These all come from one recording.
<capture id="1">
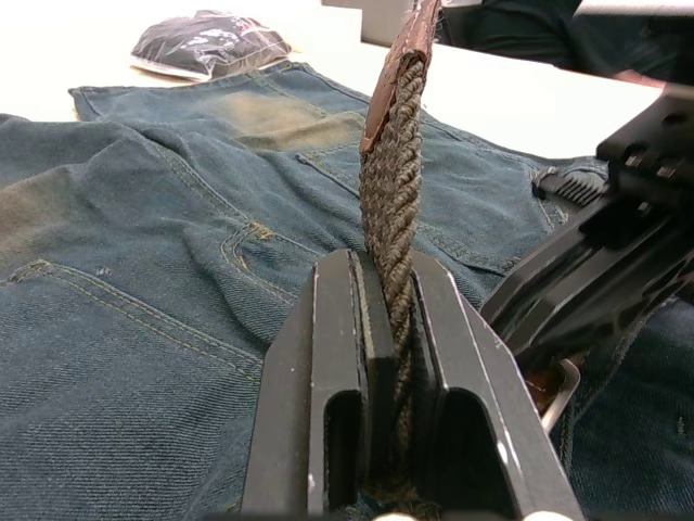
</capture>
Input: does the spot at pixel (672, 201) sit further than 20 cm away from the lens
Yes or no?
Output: no
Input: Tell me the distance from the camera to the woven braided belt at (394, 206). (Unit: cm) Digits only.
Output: 7.7
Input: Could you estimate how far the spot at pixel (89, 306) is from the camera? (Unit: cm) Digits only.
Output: 20.5
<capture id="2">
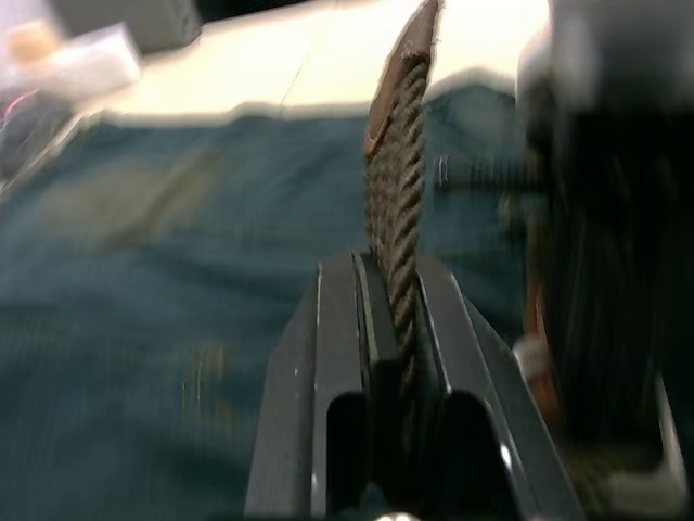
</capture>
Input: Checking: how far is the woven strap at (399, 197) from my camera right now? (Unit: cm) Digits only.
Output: 7.8
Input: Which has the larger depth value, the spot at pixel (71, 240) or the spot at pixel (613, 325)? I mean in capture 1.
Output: spot at pixel (71, 240)
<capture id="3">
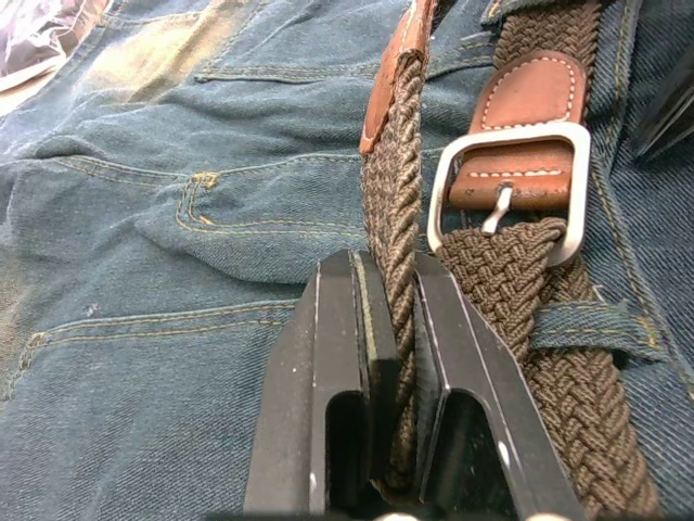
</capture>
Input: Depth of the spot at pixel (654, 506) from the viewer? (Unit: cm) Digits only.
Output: 6.8
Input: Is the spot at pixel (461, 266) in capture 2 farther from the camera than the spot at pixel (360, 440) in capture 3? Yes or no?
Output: yes
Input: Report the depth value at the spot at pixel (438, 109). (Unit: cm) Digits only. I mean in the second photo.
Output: 33.4
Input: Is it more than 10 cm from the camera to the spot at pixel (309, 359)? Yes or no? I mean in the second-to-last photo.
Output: no
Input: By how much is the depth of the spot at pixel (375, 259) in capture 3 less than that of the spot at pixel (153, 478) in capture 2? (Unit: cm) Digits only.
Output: 8.5
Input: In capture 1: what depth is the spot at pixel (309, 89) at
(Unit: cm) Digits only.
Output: 51.4
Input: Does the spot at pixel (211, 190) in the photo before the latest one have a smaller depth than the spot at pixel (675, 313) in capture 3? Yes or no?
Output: no
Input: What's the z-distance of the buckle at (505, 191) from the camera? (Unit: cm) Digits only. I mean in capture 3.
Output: 11.8
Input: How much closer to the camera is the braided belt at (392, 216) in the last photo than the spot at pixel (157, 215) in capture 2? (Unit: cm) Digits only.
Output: 24.0
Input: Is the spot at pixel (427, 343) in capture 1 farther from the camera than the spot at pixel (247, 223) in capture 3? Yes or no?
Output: no
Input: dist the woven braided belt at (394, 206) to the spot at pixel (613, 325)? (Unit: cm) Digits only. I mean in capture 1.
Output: 10.0
